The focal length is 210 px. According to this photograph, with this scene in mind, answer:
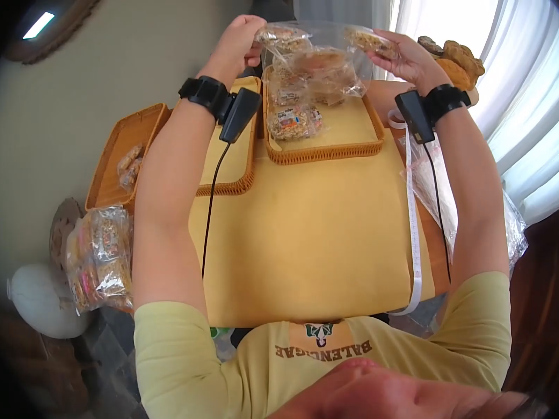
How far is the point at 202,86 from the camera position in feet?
0.64

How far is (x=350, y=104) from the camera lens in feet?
1.50

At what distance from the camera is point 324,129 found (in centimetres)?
44.0

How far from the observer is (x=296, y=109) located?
409mm

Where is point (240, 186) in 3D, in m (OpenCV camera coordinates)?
(-0.072, -0.042, 0.392)

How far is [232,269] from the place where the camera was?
1.198 ft

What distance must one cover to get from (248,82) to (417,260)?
582mm

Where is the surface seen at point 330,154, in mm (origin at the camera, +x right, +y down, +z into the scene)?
(100, -109, 402)

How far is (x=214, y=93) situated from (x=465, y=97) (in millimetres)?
315

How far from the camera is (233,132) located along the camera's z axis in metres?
0.24

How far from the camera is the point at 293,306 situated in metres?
0.33

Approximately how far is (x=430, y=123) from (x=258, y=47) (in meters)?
0.26

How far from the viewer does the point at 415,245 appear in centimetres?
32.9

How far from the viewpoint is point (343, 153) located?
0.40 m

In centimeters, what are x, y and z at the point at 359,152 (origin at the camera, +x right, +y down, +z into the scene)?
(15.8, -11.4, 39.4)
